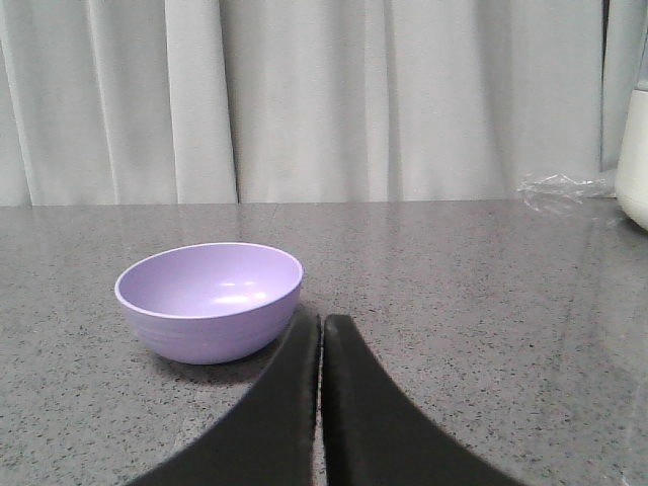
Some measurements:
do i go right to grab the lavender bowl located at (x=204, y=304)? No.
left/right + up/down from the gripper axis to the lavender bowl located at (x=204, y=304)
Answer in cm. Left by 9.4 cm, down by 13.4 cm.
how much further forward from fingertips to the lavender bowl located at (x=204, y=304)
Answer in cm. 26.3 cm.
